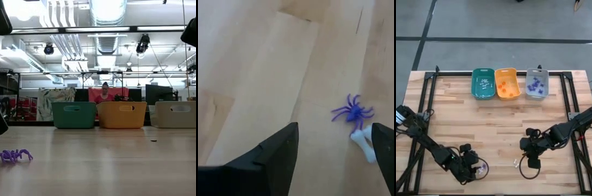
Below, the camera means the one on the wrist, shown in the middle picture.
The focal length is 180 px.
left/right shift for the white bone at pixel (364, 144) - 2.2 centimetres right
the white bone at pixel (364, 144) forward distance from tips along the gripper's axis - 1.4 centimetres
